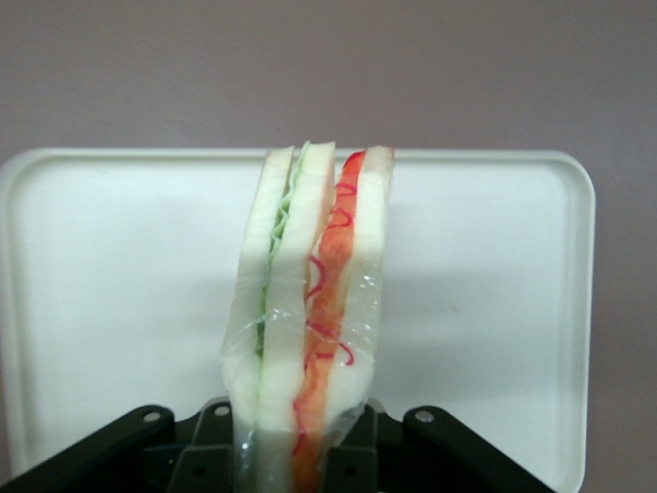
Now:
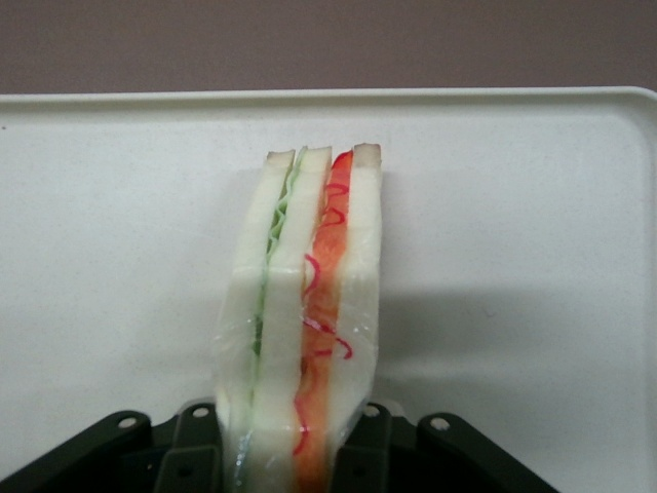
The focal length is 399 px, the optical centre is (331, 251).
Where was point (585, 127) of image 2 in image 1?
[526, 179]
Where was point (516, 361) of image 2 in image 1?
[474, 341]
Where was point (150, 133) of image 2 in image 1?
[217, 175]
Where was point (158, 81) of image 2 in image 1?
[223, 136]
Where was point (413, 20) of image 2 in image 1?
[411, 96]
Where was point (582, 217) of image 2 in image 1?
[522, 241]
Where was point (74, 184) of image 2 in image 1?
[159, 213]
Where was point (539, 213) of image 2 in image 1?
[493, 238]
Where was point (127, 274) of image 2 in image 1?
[200, 281]
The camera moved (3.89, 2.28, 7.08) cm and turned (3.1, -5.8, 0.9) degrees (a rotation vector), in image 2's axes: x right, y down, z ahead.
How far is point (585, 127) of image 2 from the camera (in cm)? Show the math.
Same point in image 1: (526, 179)
Lens distortion: small
Without the rotation = (526, 179) rotated by (-3.1, 5.8, -0.9) degrees = (576, 194)
Disparity in y = 194 - 127 = 67 px
Pixels from centre = 194 - 251 = -57 px
Depth = (focal length * move down - pixels from centre * move ahead) / disparity = (399 * 2.28 - (-57) * 7.08) / 67 = (909.72 - (-403.56)) / 67 = 1313.28 / 67 = 19.6 cm
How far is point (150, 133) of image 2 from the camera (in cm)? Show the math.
Same point in image 1: (217, 175)
Lens distortion: small
Without the rotation = (217, 175) rotated by (-3.1, 5.8, -0.9) degrees = (259, 200)
Disparity in x = 259 - 150 = 109 px
Pixels from centre = 259 - 331 = -72 px
Depth = (focal length * move right - pixels from centre * move ahead) / disparity = (399 * 3.89 - (-72) * 7.08) / 109 = (1552.11 - (-509.76)) / 109 = 2061.87 / 109 = 18.9 cm
